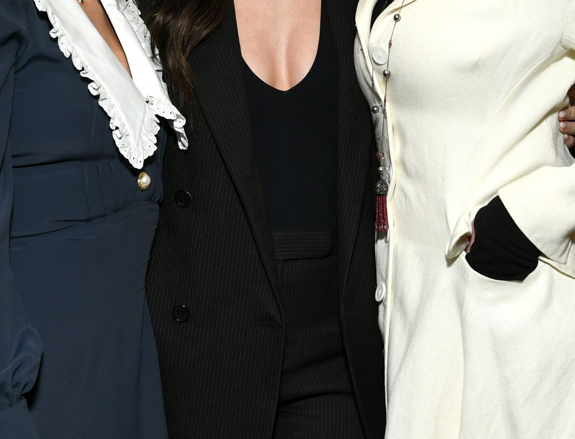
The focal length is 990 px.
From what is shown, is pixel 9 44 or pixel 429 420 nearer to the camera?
pixel 9 44

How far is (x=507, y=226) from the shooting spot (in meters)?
1.51

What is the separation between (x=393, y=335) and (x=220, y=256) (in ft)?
1.07

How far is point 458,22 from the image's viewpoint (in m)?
1.53

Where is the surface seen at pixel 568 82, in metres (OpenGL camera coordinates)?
(0.45, 0.22, -1.57)

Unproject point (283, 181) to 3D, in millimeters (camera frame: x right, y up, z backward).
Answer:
(-6, 66, -1671)

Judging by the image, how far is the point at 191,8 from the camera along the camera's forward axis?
5.56 feet

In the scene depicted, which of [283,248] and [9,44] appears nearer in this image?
[9,44]

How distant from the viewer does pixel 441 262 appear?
161 centimetres

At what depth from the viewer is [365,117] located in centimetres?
174

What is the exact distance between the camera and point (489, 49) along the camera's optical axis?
150 centimetres

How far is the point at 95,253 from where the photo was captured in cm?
149

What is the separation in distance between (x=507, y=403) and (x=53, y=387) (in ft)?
2.29

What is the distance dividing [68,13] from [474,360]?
0.83m

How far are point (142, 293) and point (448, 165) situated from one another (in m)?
0.53

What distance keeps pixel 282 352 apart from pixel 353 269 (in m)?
0.19

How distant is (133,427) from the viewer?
1.56m

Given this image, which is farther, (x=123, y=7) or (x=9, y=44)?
(x=123, y=7)

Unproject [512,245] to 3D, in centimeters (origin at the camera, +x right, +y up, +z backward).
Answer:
(34, -4, -152)

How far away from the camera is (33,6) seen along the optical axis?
1.41 metres

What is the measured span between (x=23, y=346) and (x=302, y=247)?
0.50m
